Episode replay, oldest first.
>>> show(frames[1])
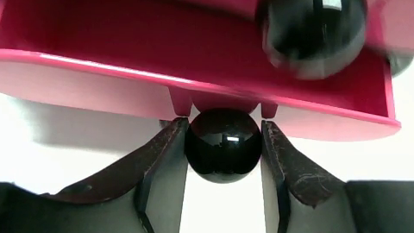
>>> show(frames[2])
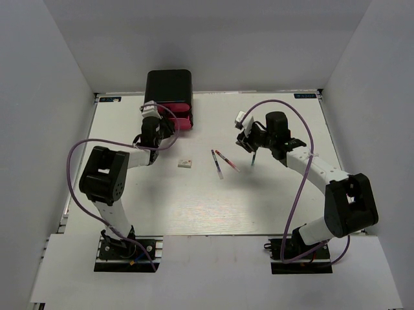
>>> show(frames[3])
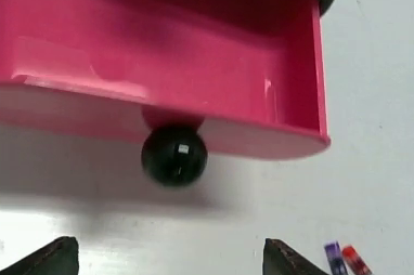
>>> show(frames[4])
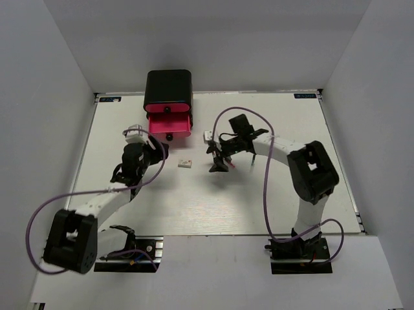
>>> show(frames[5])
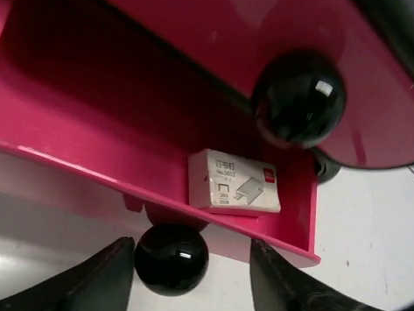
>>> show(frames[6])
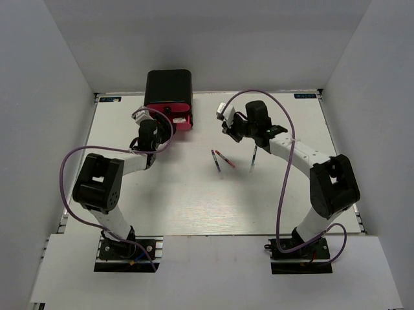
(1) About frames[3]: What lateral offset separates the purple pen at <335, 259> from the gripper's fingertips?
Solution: right 124 mm
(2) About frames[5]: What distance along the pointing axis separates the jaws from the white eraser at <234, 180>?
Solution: approximately 44 mm
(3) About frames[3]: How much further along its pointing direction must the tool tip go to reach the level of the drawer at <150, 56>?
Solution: approximately 115 mm
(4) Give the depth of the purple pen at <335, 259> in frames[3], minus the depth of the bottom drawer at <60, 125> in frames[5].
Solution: 190 mm
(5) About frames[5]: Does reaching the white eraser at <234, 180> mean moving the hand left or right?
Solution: right
